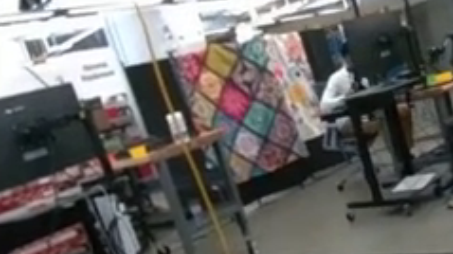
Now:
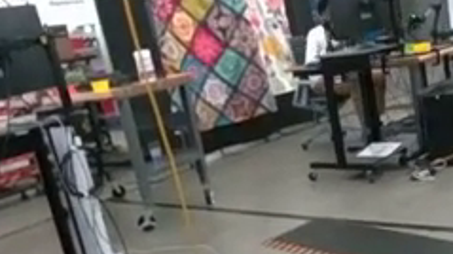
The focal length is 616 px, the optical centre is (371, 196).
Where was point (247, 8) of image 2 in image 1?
[269, 60]
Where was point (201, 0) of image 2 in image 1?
[225, 58]
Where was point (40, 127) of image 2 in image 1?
[85, 198]
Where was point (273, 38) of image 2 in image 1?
[298, 86]
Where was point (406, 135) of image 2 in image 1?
[438, 165]
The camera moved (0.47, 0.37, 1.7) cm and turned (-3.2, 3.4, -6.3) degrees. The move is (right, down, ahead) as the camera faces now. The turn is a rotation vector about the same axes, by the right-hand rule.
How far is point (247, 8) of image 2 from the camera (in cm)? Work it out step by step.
Match in image 1: (269, 60)
Lens distortion: small
Without the rotation = (269, 60) rotated by (3.2, -3.4, 6.3) degrees = (247, 9)
Parallax in y = 9 - 8 = 1 px, too small to triangulate
Depth: about 599.7 cm
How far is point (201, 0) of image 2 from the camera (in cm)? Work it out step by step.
Match in image 1: (225, 58)
Lens distortion: small
Without the rotation = (225, 58) rotated by (3.2, -3.4, 6.3) degrees = (202, 1)
Parallax in x = 202 - 201 = 1 px, too small to triangulate
Depth: about 570.6 cm
